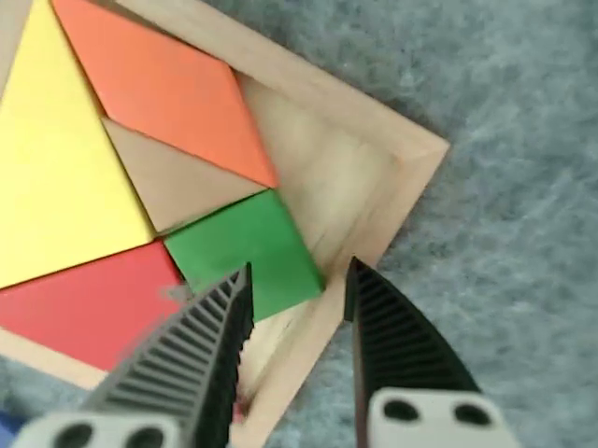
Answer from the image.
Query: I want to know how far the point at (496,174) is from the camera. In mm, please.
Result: Roughly 108 millimetres from the viewpoint.
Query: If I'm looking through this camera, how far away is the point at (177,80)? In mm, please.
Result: About 101 millimetres from the camera.
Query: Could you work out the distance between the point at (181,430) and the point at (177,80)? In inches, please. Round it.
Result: Just about 3 inches.
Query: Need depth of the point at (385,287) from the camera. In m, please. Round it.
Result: Roughly 0.11 metres.
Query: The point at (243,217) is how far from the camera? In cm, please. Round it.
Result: Maybe 11 centimetres.
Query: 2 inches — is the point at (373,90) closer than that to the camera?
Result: No.
